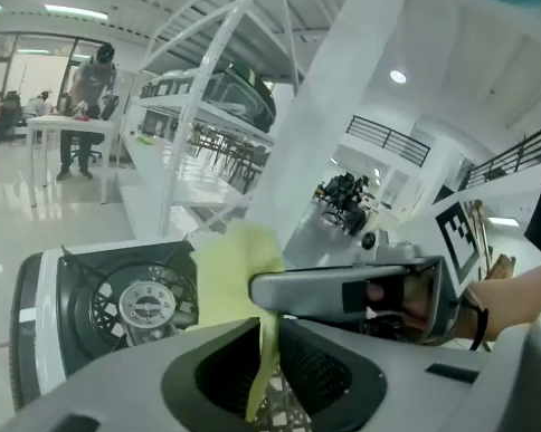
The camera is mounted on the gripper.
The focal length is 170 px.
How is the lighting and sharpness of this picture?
The room is brightly lit, but the image is somewhat soft and hazy.

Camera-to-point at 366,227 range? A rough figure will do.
Maybe 3.1 meters.

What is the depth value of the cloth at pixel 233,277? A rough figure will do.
Depth: 0.1 meters.

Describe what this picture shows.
A wide-angle view from a gripper shows its jaws around a yellow cloth over a gas stove, with another hand-held gripper to the right and a person standing at a white table in a bright, white room behind.

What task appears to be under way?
Probably wiping a stove with a cloth

